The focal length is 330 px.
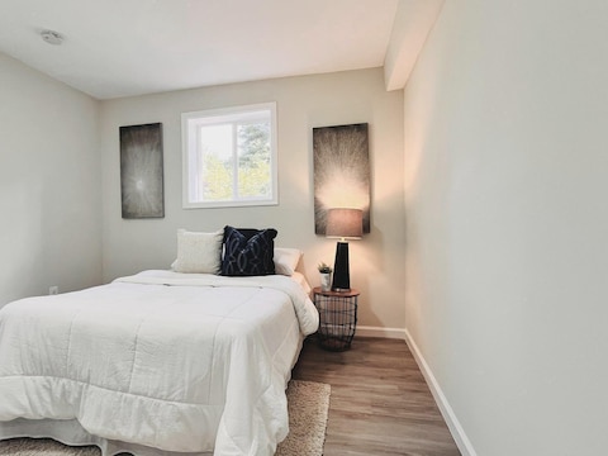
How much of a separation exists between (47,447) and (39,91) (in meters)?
3.07

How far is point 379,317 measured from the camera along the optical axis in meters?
3.37

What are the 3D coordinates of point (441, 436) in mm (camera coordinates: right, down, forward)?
(680, 1055, 1791)

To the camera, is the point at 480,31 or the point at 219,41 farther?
the point at 219,41

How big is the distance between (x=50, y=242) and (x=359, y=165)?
315cm

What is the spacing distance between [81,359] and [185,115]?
112 inches

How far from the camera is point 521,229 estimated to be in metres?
1.16

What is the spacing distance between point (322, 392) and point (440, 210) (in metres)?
1.35

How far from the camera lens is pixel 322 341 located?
3.11m

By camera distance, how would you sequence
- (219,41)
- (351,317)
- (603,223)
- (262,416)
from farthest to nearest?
(351,317) > (219,41) > (262,416) > (603,223)

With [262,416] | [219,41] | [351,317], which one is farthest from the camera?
[351,317]

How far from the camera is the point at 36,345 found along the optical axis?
1.47 metres

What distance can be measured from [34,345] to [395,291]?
2.86 m

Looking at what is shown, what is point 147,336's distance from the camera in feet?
4.67

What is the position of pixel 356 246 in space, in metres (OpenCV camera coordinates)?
(0.49, 0.18, 3.39)

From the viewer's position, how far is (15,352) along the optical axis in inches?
58.1

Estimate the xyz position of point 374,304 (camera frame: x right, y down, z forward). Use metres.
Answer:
(0.66, 0.75, 3.38)

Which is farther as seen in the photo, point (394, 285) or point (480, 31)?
point (394, 285)

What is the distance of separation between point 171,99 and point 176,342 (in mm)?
3098

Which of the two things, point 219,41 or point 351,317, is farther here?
point 351,317

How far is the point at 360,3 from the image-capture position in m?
2.34

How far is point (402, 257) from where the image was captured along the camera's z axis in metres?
3.34

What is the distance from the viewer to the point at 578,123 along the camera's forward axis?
34.9 inches
